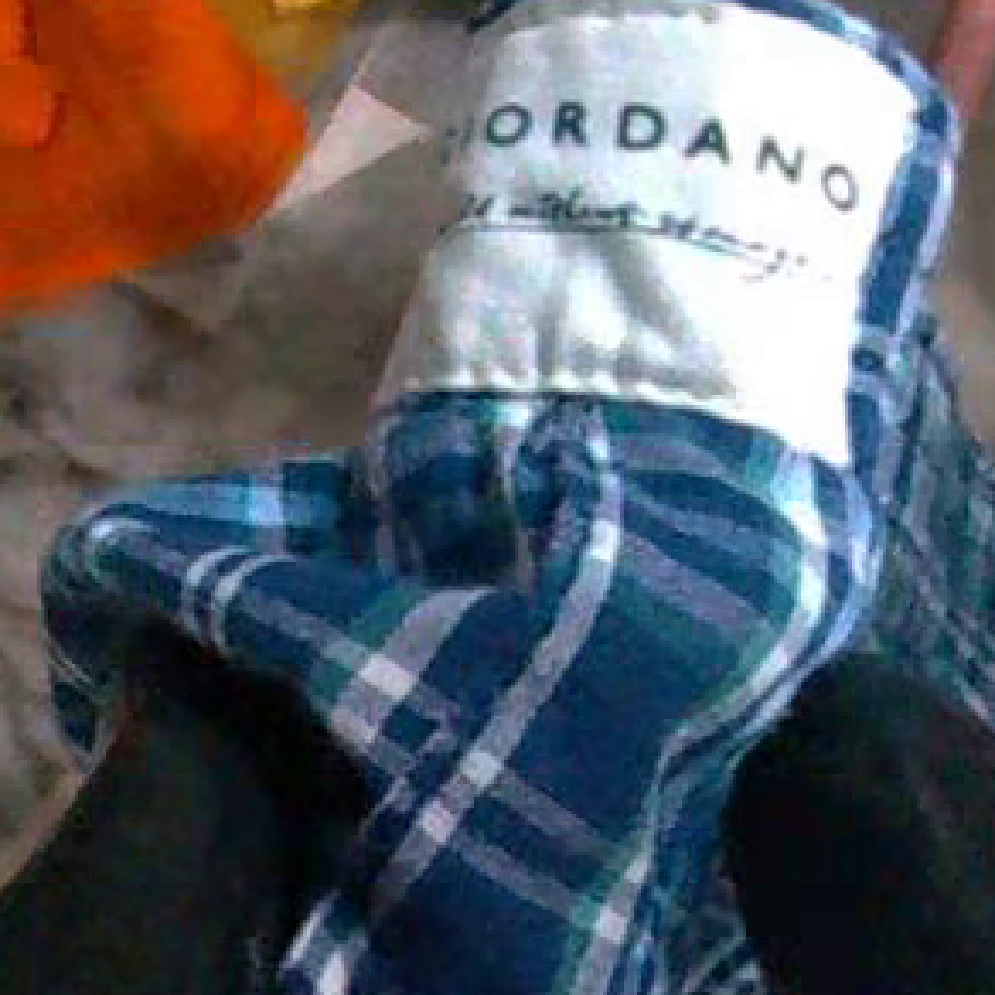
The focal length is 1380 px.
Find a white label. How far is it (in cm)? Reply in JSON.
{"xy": [672, 165], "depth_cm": 7.9}
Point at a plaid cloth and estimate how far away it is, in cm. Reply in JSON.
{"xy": [550, 601], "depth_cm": 7.4}
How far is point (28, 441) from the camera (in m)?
1.09
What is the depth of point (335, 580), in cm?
8.0
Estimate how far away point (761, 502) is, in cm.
7.5
